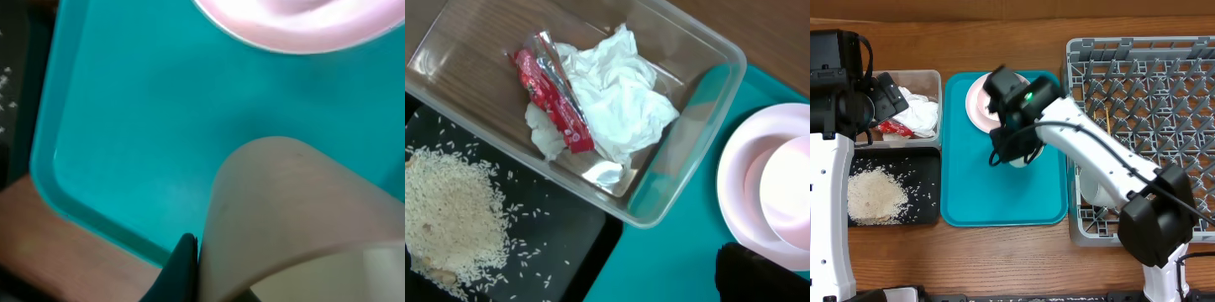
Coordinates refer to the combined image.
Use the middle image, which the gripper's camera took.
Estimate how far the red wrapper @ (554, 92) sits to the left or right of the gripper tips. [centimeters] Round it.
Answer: 1 to the left
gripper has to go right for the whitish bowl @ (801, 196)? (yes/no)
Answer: Yes.
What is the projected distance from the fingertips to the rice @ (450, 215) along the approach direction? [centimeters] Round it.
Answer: 21
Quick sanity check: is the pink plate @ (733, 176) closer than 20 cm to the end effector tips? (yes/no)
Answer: No.
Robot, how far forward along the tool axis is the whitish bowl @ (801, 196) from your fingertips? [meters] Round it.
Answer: 0.24
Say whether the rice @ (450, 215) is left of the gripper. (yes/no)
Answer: Yes.
